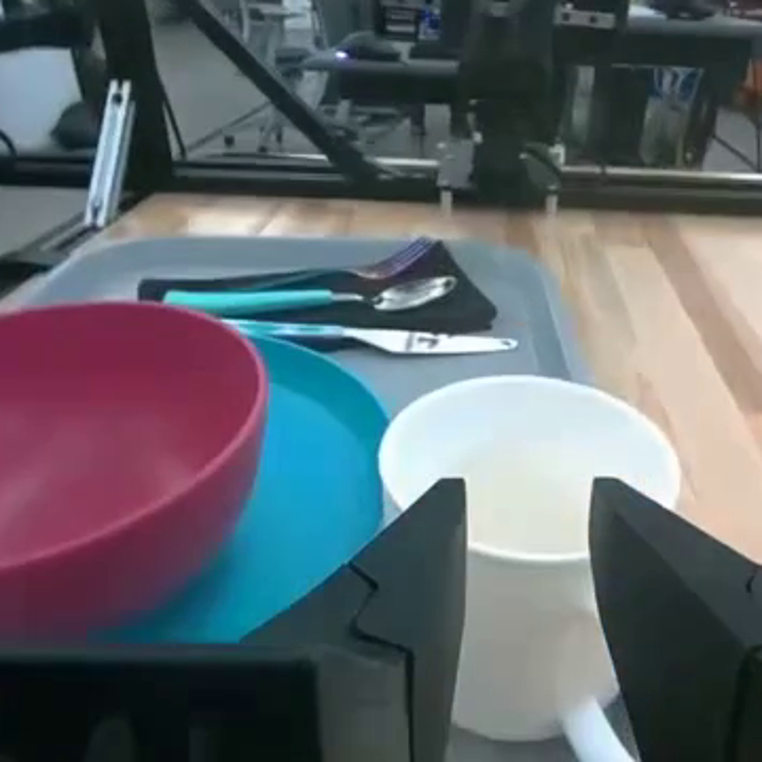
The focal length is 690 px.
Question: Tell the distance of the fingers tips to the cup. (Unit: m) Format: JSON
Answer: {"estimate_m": 0.128}

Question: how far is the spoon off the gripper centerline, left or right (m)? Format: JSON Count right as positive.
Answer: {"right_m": -0.048}

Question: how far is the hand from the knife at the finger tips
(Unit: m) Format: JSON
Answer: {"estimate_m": 0.340}

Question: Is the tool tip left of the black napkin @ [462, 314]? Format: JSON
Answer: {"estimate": false}

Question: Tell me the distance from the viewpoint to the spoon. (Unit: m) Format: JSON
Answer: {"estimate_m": 0.486}

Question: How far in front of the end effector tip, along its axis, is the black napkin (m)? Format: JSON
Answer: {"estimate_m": 0.356}

